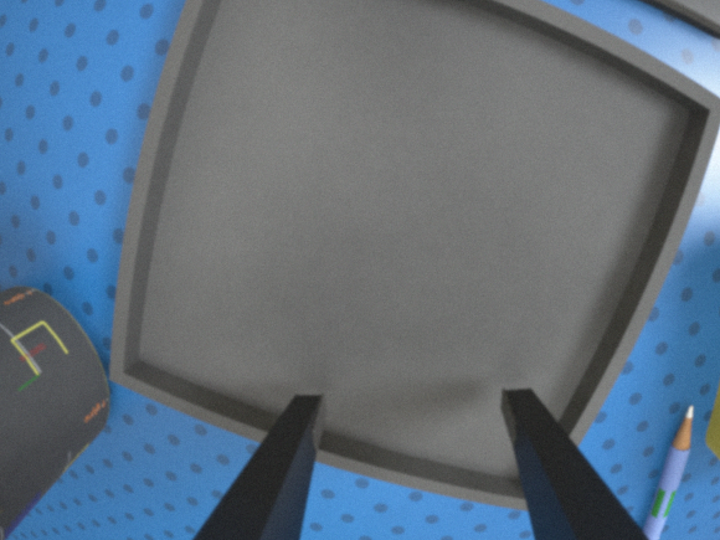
- Project the fingertip-to-tray at (397, 206) vector onto the approach axis: how long is it in m? Round it. Number only.
= 0.01
- Is the arm lined up on the tray at (397, 206), give or take 0.03 m? Write 1 for yes and 0 for no.
= 0
- In the image from the wrist camera, what shift lines the gripper up on the pen in m? Round it.
= right: 0.10 and down: 0.05
